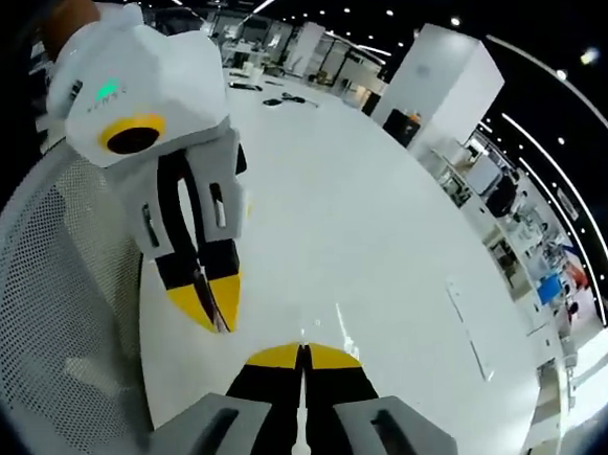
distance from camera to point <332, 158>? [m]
0.618 metres
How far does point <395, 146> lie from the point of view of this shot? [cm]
112.9 centimetres
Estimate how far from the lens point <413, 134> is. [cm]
217.0 centimetres
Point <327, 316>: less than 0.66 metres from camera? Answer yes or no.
yes
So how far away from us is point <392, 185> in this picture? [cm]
67.7 centimetres
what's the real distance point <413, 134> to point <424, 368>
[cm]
254.8 centimetres
